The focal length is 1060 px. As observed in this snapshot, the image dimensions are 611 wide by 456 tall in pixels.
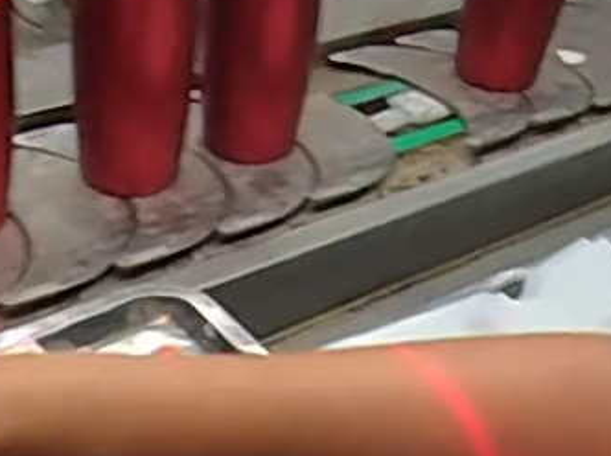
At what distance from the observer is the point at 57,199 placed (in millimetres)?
714

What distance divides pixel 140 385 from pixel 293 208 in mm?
479

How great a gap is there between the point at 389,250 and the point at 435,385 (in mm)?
641

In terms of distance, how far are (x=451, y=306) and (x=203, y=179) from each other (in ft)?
0.671

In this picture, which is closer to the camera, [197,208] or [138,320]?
[138,320]

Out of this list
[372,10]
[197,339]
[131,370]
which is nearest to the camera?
[131,370]

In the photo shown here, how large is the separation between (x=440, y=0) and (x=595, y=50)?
0.496 ft

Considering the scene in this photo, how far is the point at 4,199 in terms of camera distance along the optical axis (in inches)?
26.96

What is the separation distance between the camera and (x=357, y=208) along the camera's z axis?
73.7 centimetres

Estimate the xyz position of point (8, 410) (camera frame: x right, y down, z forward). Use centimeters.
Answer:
(-6.7, 4.1, 23.9)

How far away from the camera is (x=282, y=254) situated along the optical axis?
2.297 ft

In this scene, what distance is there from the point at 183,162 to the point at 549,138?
29.5 centimetres

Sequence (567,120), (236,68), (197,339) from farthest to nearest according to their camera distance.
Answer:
(567,120)
(236,68)
(197,339)

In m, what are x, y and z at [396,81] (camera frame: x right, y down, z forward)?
(0.078, -0.126, 0.912)

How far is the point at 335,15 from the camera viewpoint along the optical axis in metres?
1.060

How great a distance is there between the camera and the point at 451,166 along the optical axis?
817 millimetres

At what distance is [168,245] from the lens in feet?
2.222

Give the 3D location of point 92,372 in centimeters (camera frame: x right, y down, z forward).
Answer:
(-5.1, 3.5, 25.4)

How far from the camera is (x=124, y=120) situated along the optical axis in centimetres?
71.4

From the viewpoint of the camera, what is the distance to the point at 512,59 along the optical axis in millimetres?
928

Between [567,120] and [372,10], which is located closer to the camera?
[567,120]

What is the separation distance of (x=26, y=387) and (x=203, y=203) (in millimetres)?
488

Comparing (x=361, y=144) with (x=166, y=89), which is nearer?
(x=166, y=89)
